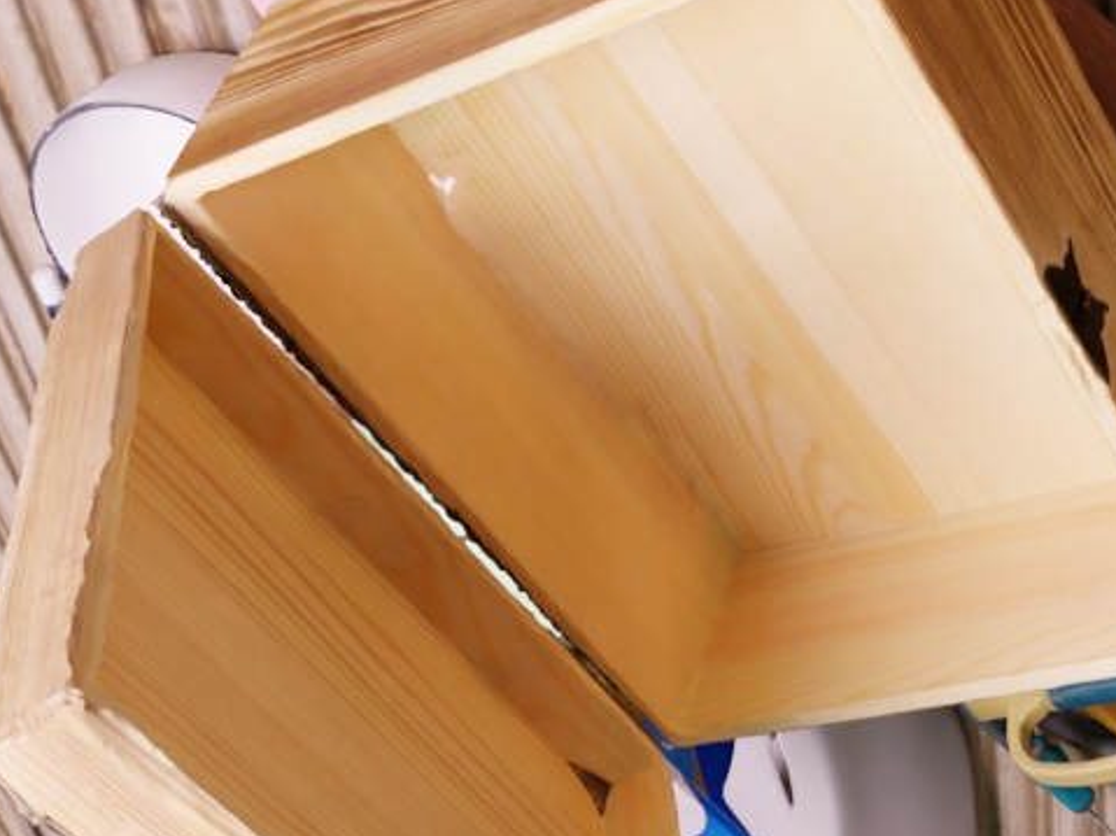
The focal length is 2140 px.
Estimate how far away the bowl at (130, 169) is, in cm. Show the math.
Opposite edges: (235, 56), (34, 287)
True span ≈ 11.5 cm
Apparent span = √((235 - 34)² + (287 - 56)²) = 306 px
Distance from the camera = focal length · true span / apparent span = 2140 · 11.5 / 306 = 80.4 cm
